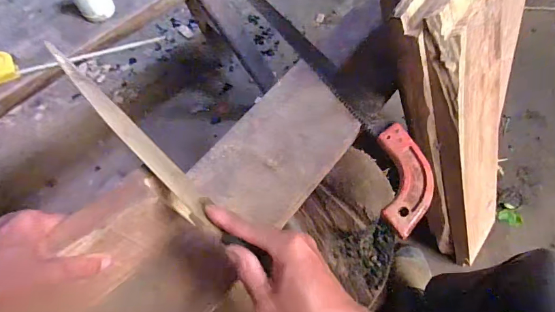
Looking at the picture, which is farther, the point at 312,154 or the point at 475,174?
the point at 475,174

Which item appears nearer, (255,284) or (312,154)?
(255,284)

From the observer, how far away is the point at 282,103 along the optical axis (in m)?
0.572

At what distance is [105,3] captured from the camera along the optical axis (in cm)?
69.7

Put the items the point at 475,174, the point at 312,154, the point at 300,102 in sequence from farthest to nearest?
1. the point at 475,174
2. the point at 300,102
3. the point at 312,154

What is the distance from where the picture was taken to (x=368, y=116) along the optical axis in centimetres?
53.6

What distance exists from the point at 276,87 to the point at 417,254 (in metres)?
0.537

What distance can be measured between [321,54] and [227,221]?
1.147ft

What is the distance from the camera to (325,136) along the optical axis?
53.2 cm

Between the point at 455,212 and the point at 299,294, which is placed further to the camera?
the point at 455,212

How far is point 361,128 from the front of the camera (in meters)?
0.526

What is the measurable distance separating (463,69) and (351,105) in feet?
0.532

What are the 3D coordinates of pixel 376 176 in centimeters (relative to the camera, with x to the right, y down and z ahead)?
(15.8, 3.2, 58.4)

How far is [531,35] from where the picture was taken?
1.335m

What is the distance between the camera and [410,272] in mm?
852

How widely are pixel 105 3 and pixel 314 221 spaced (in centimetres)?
51.8

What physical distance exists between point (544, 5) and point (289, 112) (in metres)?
1.260

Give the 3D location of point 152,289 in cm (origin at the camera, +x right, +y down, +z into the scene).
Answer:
(-14.1, 15.3, 45.2)

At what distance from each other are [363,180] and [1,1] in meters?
1.733

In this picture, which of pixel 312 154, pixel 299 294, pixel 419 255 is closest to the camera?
pixel 299 294

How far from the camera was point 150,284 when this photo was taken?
0.451m

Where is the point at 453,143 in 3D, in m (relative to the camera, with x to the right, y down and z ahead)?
(0.263, -0.019, 0.539)

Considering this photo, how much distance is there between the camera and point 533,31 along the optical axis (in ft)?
4.329
